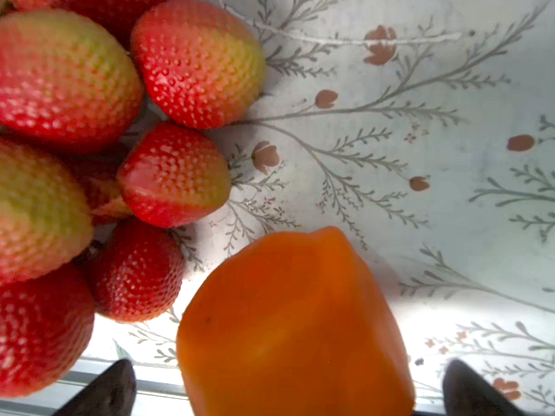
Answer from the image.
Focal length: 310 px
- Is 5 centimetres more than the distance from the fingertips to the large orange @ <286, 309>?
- yep
